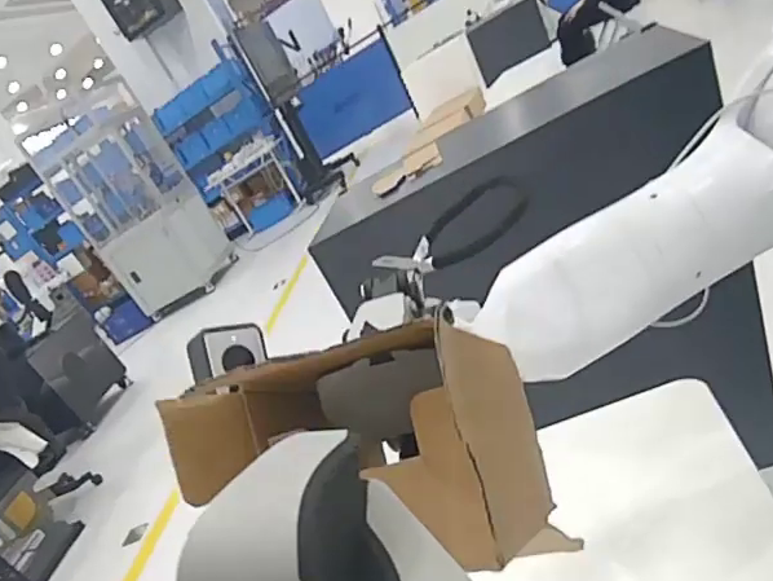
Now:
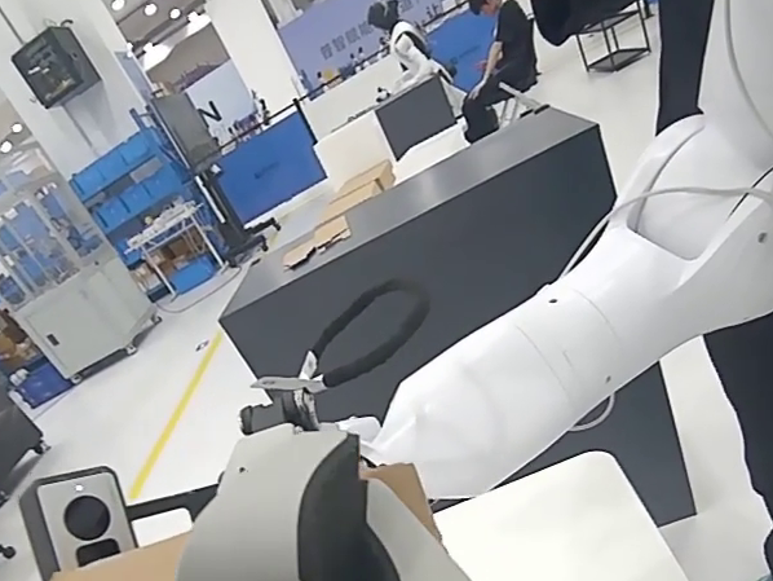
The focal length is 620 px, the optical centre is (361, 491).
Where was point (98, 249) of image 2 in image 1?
[179, 185]
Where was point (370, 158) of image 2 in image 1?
[459, 85]
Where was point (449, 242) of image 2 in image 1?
[544, 167]
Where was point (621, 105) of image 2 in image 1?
[731, 25]
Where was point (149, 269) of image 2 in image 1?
[227, 207]
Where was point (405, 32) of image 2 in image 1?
out of view
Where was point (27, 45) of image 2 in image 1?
out of view
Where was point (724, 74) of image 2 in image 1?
out of view
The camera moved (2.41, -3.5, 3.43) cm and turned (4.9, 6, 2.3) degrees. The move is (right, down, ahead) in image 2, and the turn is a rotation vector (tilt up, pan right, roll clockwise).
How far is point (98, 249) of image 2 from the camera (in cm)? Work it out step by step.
Match in image 1: (179, 185)
Lens distortion: small
Without the rotation = (179, 185) rotated by (-4.9, -6, -2.3) degrees = (103, 247)
Disparity in x = 103 − 98 = 5 px, too small to triangulate
Estimated depth ≈ 506.3 cm
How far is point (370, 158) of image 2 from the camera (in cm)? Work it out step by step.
Match in image 1: (459, 85)
Lens distortion: too large to triangulate
Estimated depth ≈ 233.1 cm
